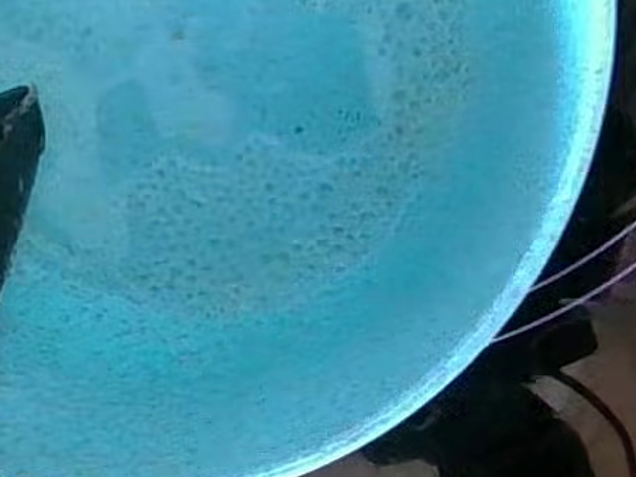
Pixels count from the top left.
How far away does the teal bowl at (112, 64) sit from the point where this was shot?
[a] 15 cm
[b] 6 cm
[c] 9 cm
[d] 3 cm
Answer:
[a]
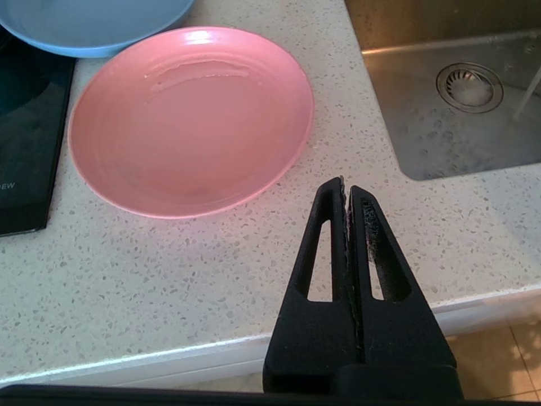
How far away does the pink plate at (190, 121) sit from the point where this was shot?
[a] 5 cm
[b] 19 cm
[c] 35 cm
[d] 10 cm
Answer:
[c]
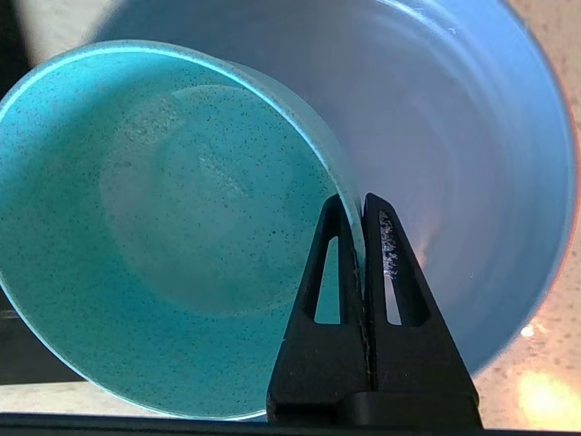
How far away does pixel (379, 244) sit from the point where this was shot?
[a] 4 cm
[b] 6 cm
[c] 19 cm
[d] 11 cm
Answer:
[d]
